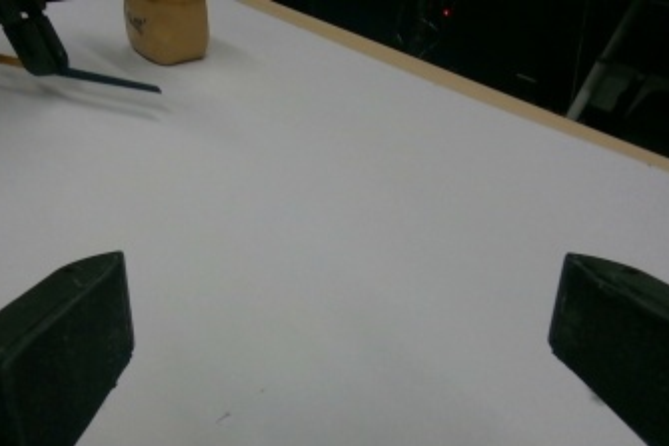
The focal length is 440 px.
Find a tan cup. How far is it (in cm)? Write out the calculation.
Pixel: (166, 23)
Edges: (128, 33), (208, 33)
Span in the image = 208 - 128 = 80 px
Actual span: about 7.4 cm
Distance from the camera = focal length * actual span / span in the image = 440 * 7.4 / 80 = 40.7 cm
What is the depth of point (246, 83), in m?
0.40
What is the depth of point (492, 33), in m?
1.71
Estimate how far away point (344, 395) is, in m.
0.19
